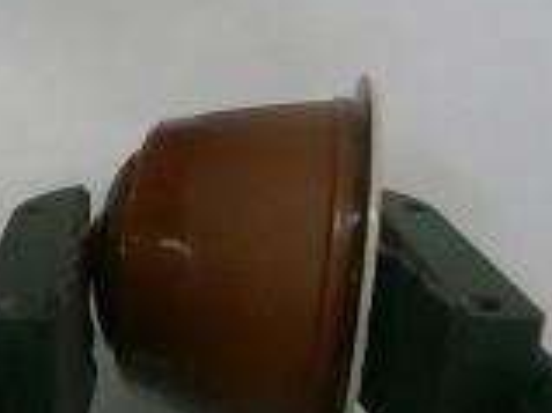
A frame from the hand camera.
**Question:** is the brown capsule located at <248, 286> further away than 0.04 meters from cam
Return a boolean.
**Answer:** true

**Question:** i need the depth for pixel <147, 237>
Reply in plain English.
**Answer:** Pixel <147, 237> has a depth from the camera of 0.082 meters.

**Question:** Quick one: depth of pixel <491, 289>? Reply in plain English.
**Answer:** Pixel <491, 289> has a depth from the camera of 0.079 meters.

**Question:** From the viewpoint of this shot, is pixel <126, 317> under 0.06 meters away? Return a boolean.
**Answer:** false

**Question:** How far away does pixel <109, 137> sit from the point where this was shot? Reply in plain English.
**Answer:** From the viewpoint of this photo, pixel <109, 137> is 0.139 meters away.

